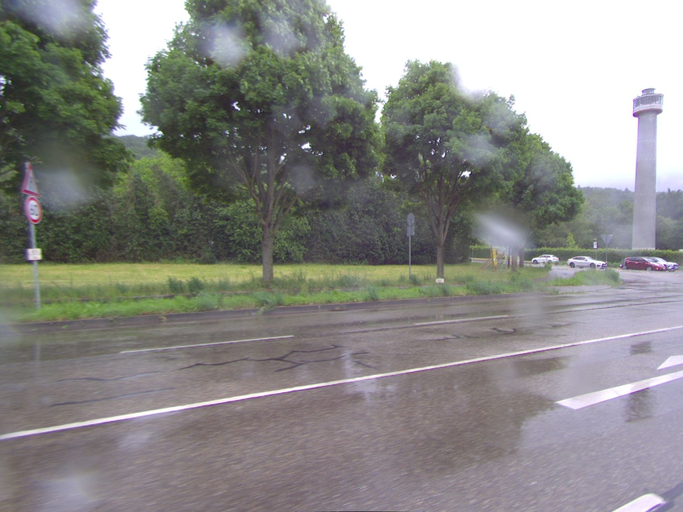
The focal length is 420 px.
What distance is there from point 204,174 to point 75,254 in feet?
96.1

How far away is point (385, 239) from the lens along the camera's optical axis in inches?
2116

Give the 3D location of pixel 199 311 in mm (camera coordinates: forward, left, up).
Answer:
(10666, 3501, -1328)

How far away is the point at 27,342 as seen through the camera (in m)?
9.36

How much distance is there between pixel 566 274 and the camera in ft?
83.1

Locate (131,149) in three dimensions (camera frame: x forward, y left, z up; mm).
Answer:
(16469, 7954, 3867)

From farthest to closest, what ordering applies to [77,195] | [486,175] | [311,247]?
1. [311,247]
2. [77,195]
3. [486,175]

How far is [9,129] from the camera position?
1387 cm

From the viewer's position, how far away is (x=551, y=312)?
36.1 feet

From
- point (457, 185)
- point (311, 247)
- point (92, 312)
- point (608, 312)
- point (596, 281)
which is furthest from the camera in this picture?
point (311, 247)

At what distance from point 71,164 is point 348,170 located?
30.5 feet

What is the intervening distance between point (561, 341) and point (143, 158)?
5712 cm

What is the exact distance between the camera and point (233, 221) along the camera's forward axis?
4416 centimetres

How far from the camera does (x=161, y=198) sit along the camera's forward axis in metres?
48.0

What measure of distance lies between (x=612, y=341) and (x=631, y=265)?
46620 mm

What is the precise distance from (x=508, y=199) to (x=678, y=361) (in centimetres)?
2133

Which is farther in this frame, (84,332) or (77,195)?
(77,195)

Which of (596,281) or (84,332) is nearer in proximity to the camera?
(84,332)

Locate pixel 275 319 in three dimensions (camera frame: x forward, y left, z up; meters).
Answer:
(11.69, 1.81, -1.70)

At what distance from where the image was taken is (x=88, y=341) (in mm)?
10028

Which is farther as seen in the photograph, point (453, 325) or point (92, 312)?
point (92, 312)

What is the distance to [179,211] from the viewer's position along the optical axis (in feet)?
143

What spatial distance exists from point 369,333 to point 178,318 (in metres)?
5.52
